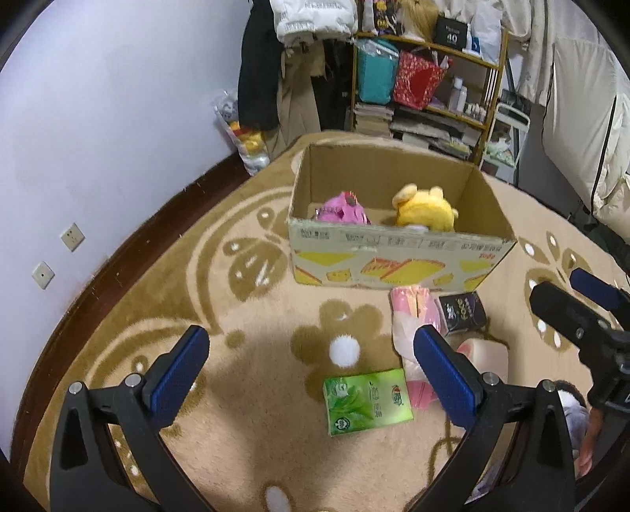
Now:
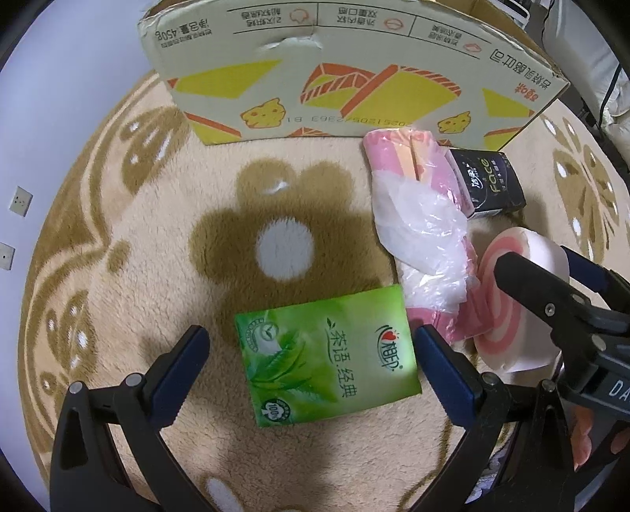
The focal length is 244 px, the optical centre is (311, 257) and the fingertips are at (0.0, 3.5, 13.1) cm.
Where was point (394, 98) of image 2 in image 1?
[409, 272]
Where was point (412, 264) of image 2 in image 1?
[410, 359]
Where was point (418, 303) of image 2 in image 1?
[412, 378]
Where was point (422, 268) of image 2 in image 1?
[415, 361]
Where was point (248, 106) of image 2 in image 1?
[332, 270]
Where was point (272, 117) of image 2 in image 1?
[343, 277]
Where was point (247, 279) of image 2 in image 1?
[324, 364]
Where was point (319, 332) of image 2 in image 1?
[366, 387]
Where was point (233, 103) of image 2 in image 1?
[325, 268]
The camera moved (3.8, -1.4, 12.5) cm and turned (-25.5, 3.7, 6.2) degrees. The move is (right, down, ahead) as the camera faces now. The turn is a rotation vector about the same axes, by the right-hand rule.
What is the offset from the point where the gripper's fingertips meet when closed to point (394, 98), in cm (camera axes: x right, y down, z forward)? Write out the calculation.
Match in image 1: (409, 272)
Lens distortion: too large to triangulate
Estimated depth ≈ 11.2 cm
Right of the camera ≈ 4.7 cm
Down from the camera ≈ -9.1 cm
Offset = (right, down, depth) − fingertips = (4.7, -9.1, 11.2) − (0.0, 3.5, 13.1) = (4.7, -12.6, -1.9) cm
Between the fingers? no
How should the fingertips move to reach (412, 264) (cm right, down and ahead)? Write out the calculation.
Match in image 1: (410, 359)
Lens distortion: too large to triangulate
Estimated depth ≈ 11.4 cm
Right of the camera ≈ 5.0 cm
Down from the camera ≈ 0.3 cm
Offset = (right, down, depth) − fingertips = (5.0, 0.3, 11.4) − (0.0, 3.5, 13.1) = (5.0, -3.2, -1.7) cm
Between the fingers? no
